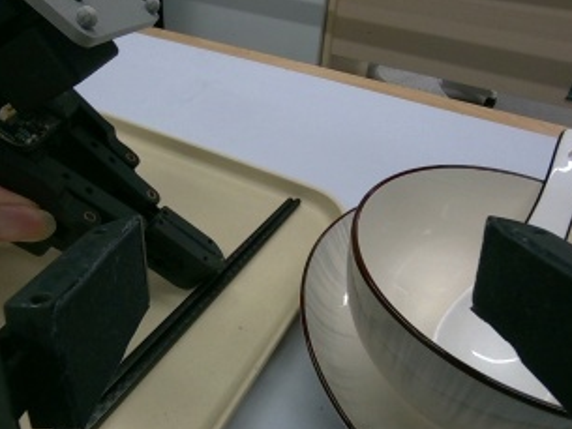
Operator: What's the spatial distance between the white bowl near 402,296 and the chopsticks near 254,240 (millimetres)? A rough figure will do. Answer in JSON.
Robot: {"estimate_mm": 92}
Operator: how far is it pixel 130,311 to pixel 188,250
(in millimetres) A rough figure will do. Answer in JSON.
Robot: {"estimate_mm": 106}
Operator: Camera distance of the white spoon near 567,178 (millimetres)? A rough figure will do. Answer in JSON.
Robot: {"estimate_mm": 169}
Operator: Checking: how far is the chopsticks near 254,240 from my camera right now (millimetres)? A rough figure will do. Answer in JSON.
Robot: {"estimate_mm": 230}
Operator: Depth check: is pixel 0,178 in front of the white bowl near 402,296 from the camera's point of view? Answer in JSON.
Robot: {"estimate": true}
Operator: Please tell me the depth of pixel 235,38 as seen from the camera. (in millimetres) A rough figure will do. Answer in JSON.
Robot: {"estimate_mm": 1572}
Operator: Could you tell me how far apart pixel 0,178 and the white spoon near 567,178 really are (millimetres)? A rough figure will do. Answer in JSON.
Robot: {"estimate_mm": 220}
